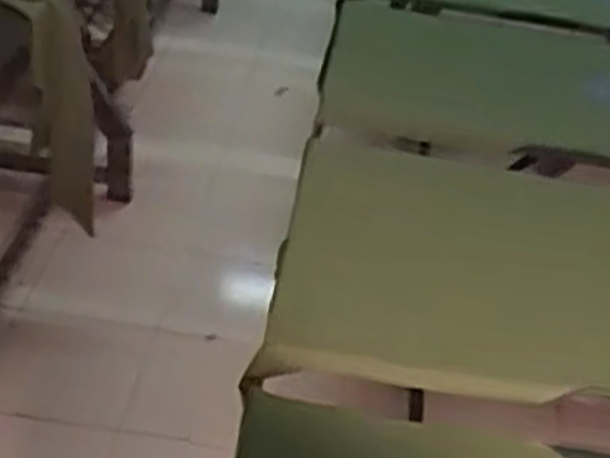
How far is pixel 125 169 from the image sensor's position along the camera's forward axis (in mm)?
2168

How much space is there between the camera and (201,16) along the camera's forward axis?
2.875m

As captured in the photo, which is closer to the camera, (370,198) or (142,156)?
(370,198)

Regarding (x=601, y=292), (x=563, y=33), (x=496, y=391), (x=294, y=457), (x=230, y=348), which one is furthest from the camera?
(x=230, y=348)

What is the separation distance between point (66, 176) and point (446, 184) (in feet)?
2.125

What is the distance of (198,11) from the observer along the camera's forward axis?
289.3 cm

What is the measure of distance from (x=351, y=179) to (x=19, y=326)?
0.980m

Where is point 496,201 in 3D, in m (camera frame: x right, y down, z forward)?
(0.233, -0.033, 1.142)

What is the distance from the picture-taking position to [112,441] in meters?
1.748

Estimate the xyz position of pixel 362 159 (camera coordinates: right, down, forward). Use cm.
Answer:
(7.3, -8.7, 117.9)

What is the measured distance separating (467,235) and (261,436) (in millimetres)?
471

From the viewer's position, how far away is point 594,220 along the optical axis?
1.157 meters

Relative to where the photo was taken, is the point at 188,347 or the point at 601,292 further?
the point at 188,347

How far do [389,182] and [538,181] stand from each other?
0.194 metres

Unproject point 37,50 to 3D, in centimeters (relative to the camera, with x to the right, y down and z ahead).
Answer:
(-37.6, -25.1, 135.9)

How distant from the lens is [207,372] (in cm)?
189.5

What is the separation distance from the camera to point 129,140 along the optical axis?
215.5cm

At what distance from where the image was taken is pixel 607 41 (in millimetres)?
1600

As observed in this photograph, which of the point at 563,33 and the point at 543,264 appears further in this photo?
the point at 563,33

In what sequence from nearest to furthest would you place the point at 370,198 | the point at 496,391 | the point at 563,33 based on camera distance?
1. the point at 496,391
2. the point at 370,198
3. the point at 563,33

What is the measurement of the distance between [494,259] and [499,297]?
0.169 ft

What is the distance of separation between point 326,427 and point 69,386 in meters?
1.160

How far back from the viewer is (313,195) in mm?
1180
